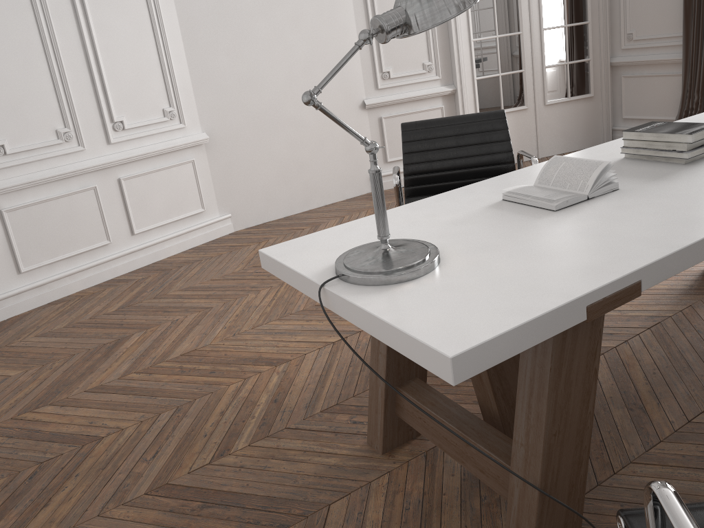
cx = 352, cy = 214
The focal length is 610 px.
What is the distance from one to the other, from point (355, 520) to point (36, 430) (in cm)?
146

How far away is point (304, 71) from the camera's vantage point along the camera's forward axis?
194 inches

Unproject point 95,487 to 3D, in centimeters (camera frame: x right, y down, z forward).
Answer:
(-86, 92, 205)

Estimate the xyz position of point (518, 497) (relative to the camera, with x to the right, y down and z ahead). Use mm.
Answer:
(402, 682, 1466)

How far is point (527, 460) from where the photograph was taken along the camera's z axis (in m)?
1.43

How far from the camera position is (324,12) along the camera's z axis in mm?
4933

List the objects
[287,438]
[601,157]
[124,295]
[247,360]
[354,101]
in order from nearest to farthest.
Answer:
[287,438]
[601,157]
[247,360]
[124,295]
[354,101]

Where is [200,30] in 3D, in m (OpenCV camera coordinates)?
(-1.11, -1.35, 4.45)

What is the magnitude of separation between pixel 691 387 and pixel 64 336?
3.00 meters

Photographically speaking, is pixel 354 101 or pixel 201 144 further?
pixel 354 101

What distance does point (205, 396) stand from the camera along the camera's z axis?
2509 millimetres

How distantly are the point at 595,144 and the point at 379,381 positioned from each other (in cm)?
470

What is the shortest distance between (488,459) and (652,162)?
1217mm

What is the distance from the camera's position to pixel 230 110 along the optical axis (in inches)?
184

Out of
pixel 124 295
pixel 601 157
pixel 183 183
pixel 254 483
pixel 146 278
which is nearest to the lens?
pixel 254 483

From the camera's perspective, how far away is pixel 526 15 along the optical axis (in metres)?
5.41

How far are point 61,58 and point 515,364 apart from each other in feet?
11.0

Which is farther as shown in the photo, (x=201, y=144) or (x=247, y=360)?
(x=201, y=144)

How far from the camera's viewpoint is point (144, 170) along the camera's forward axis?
4.27 metres

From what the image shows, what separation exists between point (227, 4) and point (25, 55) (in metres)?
1.48

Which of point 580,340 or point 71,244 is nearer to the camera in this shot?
point 580,340

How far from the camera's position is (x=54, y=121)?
150 inches

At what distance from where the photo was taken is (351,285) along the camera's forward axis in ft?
4.80
